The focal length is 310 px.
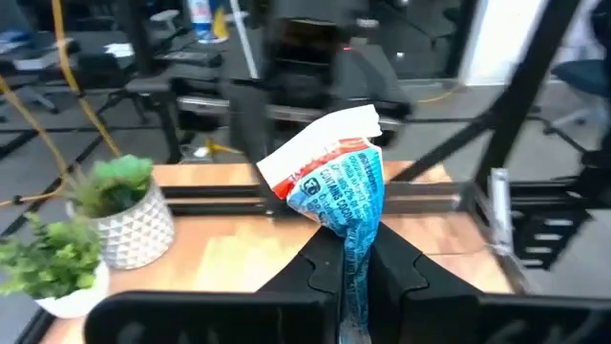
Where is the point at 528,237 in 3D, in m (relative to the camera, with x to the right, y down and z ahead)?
(0.467, 0.132, 0.649)

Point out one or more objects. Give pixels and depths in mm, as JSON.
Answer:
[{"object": "blue bar", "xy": [345, 186], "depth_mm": 89}]

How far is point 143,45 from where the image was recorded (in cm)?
81.8

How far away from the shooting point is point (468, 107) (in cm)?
290.8

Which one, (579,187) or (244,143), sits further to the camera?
(579,187)

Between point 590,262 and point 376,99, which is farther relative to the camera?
point 590,262

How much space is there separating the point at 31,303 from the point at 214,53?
0.761m

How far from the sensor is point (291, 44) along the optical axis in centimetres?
21.4

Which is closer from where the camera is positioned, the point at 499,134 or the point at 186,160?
the point at 499,134

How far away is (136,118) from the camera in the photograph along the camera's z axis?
277.7 cm

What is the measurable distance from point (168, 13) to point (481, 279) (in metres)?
3.023

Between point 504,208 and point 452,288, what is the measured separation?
23.25 inches

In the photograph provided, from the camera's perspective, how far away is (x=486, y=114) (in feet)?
1.641

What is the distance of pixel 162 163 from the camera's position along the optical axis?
2.252 m

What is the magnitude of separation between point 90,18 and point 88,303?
3.463m

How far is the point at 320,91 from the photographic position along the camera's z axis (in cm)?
24.0

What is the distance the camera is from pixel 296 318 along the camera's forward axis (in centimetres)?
3.5

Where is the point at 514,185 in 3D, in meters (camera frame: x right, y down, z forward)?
(0.433, 0.023, 0.644)
